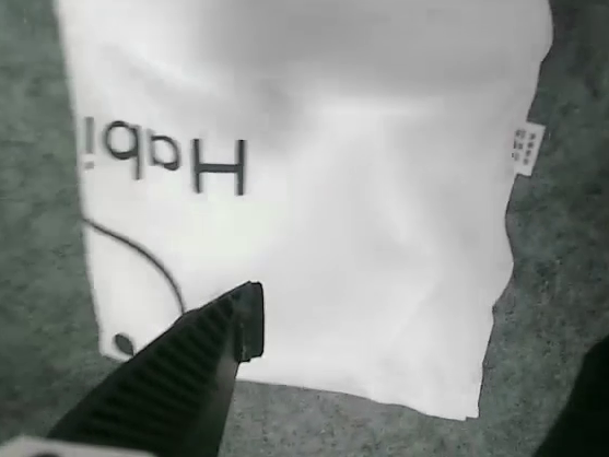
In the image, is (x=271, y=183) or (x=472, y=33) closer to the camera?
(x=472, y=33)

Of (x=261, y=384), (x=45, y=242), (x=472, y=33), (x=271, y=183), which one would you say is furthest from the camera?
(x=261, y=384)

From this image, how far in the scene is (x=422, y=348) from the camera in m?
0.202

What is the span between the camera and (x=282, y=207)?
0.176 m

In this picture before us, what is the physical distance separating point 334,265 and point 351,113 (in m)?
0.056

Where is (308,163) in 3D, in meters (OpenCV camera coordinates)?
(0.002, -0.023, 0.170)

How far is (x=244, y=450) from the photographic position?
237 mm

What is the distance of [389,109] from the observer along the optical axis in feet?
0.530

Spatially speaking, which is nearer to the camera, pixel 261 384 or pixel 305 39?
pixel 305 39

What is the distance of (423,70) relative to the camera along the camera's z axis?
156 mm

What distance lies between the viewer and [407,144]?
16.5 cm

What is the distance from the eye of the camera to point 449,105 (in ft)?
0.524

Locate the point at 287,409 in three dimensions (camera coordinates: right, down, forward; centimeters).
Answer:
(-0.8, 8.2, 22.6)

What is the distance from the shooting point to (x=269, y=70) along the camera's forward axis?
161 millimetres

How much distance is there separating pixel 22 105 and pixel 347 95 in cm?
11.8

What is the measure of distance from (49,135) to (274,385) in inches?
5.43

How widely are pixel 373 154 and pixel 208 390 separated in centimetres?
10.0

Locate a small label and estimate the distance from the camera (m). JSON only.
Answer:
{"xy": [526, 147], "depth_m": 0.174}
